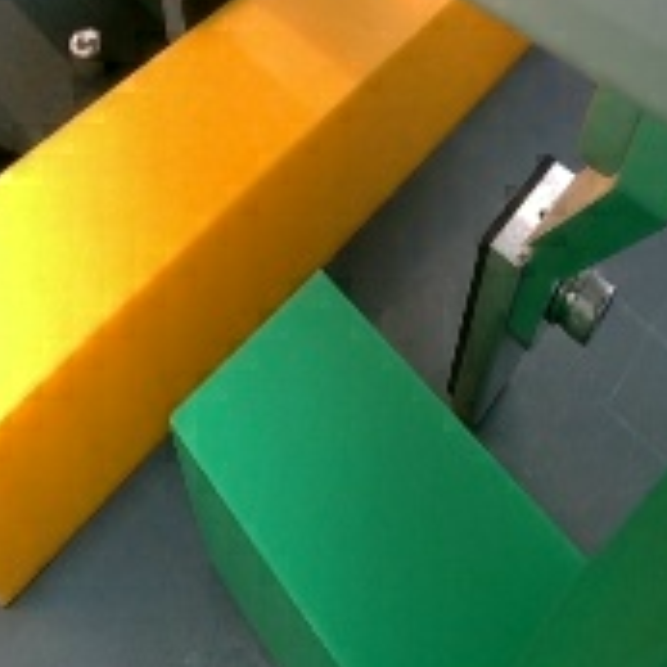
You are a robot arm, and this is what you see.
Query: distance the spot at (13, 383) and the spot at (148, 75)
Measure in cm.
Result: Somewhere around 6.0cm.
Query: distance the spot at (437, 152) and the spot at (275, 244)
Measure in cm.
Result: Somewhere around 6.5cm.
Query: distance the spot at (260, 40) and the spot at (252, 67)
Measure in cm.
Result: Somewhere around 0.7cm.
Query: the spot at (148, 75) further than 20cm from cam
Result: No.
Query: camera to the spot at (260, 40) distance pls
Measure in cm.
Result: The spot at (260, 40) sits about 13.5cm away.
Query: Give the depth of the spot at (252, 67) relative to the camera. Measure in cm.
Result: I'd say 13.1cm.
